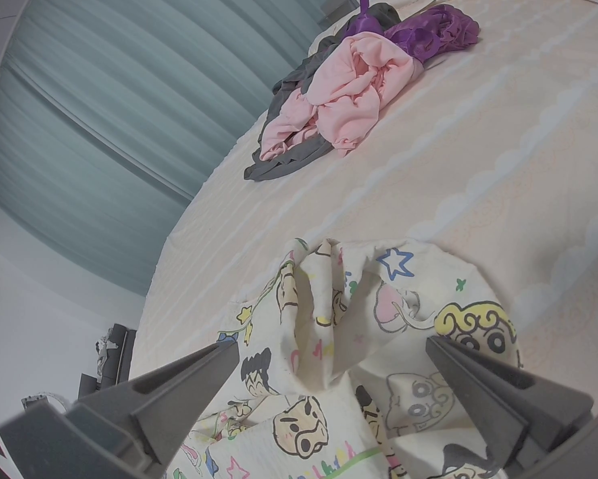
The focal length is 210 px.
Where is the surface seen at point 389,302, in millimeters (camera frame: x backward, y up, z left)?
(-124, -41, -58)

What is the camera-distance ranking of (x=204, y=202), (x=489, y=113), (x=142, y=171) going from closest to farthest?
(x=489, y=113), (x=204, y=202), (x=142, y=171)

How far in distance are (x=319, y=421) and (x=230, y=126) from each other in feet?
5.260

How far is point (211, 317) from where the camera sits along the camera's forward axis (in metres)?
0.300

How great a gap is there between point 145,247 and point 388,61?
2.298 m

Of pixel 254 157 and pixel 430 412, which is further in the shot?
pixel 254 157

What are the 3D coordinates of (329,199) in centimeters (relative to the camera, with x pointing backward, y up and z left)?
(-22.2, 4.4, -3.2)

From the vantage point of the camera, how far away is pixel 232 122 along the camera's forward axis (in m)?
1.318

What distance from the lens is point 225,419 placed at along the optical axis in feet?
0.539

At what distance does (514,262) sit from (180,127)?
67.73 inches

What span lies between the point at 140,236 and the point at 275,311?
7.109ft

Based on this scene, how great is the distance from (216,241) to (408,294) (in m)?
0.415

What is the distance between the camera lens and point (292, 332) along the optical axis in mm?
115

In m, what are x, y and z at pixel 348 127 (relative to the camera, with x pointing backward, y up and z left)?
(-0.229, 0.135, -0.057)

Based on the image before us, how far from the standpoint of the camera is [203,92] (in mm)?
1156

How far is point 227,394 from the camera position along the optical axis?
0.159 m

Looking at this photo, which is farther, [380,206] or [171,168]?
[171,168]

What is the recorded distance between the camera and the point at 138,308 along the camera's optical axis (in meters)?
2.142

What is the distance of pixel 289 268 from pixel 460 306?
105 mm

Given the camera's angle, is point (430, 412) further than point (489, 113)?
No

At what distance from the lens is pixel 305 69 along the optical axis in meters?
0.301

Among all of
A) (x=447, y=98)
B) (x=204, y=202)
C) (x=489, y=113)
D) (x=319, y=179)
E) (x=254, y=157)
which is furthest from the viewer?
(x=204, y=202)

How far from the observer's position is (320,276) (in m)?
0.132
